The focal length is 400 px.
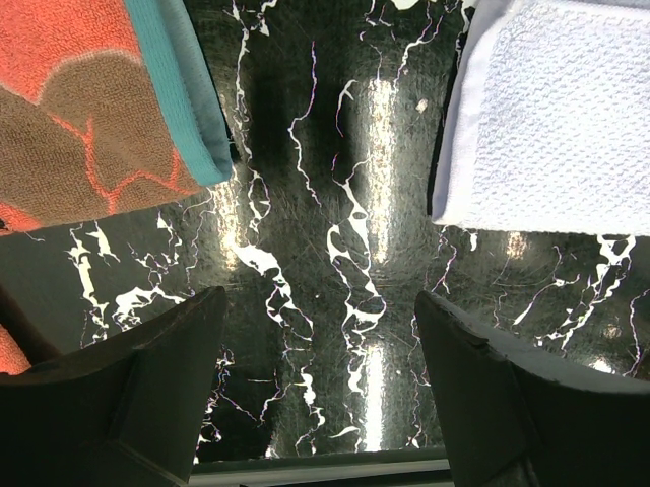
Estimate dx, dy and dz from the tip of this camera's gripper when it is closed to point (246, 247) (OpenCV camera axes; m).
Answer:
(-0.044, -0.019, 0.078)

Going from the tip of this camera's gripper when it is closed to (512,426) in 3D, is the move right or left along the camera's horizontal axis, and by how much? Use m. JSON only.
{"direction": "right", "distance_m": 0.036}

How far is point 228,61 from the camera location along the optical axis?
0.185 meters

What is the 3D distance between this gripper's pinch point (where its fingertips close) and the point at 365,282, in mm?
96

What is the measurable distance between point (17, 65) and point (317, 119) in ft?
0.433

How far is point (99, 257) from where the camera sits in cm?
22.4

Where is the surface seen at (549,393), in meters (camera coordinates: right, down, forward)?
(0.035, 0.023, 0.061)

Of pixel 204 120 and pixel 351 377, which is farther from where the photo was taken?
pixel 351 377

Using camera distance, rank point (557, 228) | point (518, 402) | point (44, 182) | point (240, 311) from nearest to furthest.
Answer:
point (518, 402) < point (44, 182) < point (557, 228) < point (240, 311)

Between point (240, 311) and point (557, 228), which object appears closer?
point (557, 228)

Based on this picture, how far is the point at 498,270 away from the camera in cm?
24.4

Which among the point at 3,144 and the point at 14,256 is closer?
the point at 3,144

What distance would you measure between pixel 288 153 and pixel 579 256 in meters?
0.188

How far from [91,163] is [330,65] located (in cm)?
12.6

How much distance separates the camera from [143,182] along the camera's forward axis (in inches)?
7.70

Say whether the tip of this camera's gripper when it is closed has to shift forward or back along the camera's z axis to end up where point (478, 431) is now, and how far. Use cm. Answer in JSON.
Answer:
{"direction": "back", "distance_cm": 6.0}

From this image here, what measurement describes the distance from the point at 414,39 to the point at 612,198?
13.3 centimetres

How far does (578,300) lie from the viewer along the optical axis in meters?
0.258

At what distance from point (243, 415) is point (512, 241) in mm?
217

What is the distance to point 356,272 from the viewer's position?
239mm

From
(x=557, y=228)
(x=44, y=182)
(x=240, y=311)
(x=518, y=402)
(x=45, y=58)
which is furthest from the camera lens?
(x=240, y=311)

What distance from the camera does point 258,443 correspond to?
0.979 feet

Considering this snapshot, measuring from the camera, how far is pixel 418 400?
0.946 feet

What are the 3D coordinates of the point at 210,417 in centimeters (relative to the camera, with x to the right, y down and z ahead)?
(-8.3, 12.3, 28.3)

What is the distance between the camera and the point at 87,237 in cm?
21.9

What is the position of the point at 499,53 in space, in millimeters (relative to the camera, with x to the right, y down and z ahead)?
(79, -89, 180)

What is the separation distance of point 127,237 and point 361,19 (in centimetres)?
16.6
